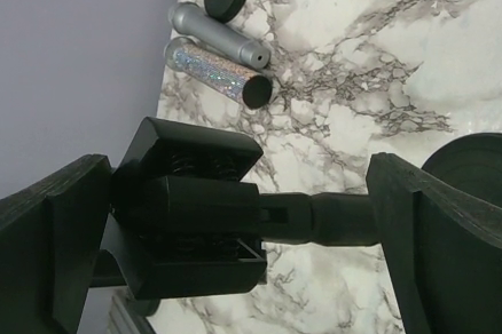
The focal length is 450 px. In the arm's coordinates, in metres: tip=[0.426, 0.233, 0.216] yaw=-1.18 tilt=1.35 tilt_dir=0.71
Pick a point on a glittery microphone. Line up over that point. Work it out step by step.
Glittery microphone: pixel (217, 72)
Going straight down, the gripper lands at: (241, 164)
Error right in the image: about -0.298 m
Error up in the image: about 0.172 m
Image right, in the arm's axes = (cos(yaw), sin(yaw)) = (cos(-1.18), sin(-1.18)) = (0.381, -0.925)
Image up, in the arm's axes = (-sin(yaw), cos(yaw)) = (0.925, 0.381)
Move = error right * image right + error up * image up = -0.298 * (0.381, -0.925) + 0.172 * (0.925, 0.381) = (0.046, 0.341) m
Target = tip + move = (0.426, 0.233) + (0.046, 0.341) = (0.472, 0.574) m
Length of the move = sqrt(0.046^2 + 0.341^2) = 0.344 m
Lined up already (within 0.02 m)? 0.344 >= 0.02, so no
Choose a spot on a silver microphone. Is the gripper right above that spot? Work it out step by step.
Silver microphone: pixel (219, 36)
Going straight down, the gripper lands at: (241, 164)
Error right in the image: about -0.306 m
Error up in the image: about 0.223 m
Image right, in the arm's axes = (cos(yaw), sin(yaw)) = (cos(-1.18), sin(-1.18)) = (0.381, -0.925)
Image up, in the arm's axes = (-sin(yaw), cos(yaw)) = (0.925, 0.381)
Move = error right * image right + error up * image up = -0.306 * (0.381, -0.925) + 0.223 * (0.925, 0.381) = (0.090, 0.368) m
Target = tip + move = (0.426, 0.233) + (0.090, 0.368) = (0.516, 0.601) m
Length of the move = sqrt(0.090^2 + 0.368^2) = 0.379 m
Lined up (within 0.02 m)? 0.379 >= 0.02, so no
